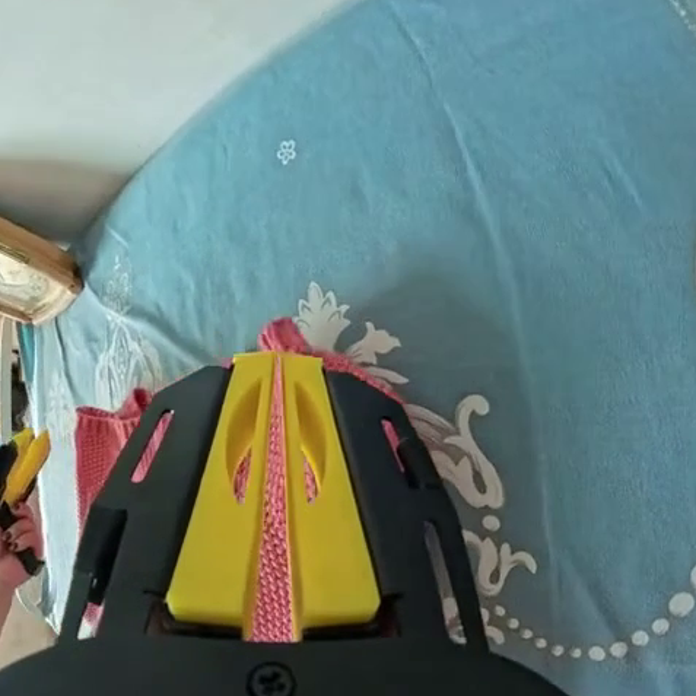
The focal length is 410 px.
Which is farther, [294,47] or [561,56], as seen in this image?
[294,47]

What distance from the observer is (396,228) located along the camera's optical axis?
0.260m

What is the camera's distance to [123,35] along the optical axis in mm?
289

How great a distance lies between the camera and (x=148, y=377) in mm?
444

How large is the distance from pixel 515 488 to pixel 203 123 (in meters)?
0.447

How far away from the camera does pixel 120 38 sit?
0.955ft

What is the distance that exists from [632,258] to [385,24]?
9.48 inches

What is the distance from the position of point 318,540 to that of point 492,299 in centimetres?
18.9

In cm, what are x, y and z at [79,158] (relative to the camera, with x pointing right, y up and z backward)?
(-35.8, 27.1, -44.7)

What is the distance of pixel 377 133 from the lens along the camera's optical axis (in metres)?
0.266

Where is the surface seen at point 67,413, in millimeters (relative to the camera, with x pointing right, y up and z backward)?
(-519, -120, -633)

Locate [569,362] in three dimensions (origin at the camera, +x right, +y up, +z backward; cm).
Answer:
(11.7, -0.6, -19.9)

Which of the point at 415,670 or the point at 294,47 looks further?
the point at 294,47

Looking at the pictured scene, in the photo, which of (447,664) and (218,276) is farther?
(218,276)

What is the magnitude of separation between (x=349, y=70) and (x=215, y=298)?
0.761 ft

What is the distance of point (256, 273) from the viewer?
13.23 inches

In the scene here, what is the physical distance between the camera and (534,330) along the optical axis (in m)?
0.210

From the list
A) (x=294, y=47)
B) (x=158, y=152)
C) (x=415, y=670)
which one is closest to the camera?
(x=415, y=670)

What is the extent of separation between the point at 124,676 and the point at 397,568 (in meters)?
0.047

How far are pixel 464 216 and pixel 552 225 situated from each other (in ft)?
0.170

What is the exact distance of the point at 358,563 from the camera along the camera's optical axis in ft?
0.215

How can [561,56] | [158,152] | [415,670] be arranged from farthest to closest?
[158,152] > [561,56] > [415,670]

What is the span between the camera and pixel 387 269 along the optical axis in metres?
0.264
